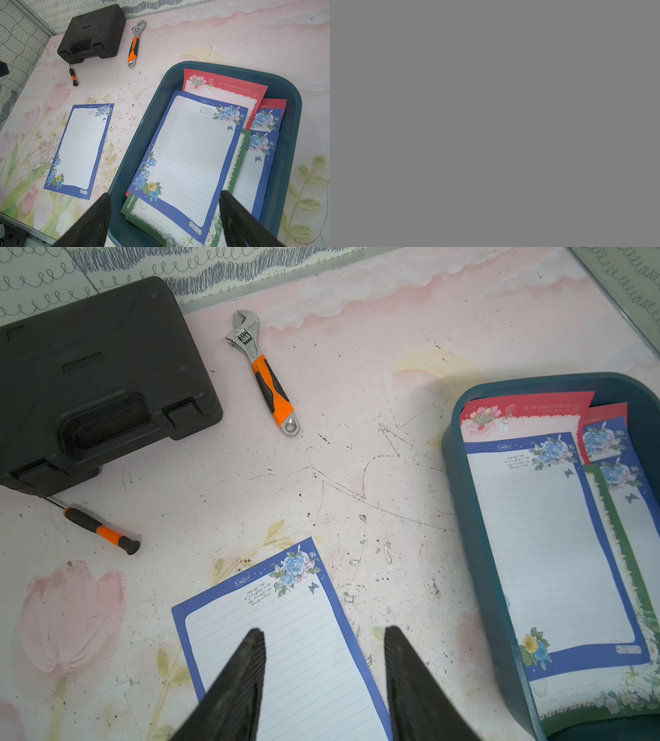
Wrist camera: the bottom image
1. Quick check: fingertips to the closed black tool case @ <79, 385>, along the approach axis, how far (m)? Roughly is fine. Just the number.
0.25
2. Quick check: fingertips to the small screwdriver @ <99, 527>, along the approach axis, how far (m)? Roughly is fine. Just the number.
0.20
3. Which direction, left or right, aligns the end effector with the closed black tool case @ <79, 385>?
left
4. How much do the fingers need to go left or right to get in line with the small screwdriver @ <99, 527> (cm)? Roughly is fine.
25 left
